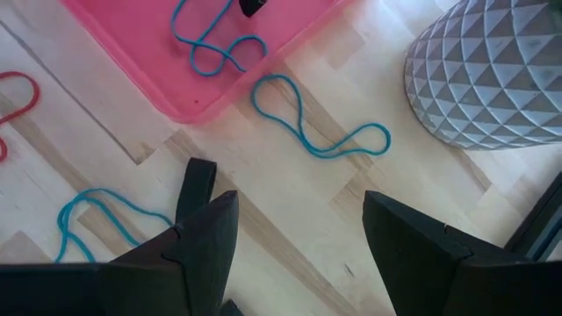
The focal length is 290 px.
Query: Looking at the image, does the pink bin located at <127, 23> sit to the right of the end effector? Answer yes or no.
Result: No.
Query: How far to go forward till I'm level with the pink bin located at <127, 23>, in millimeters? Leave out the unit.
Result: 158
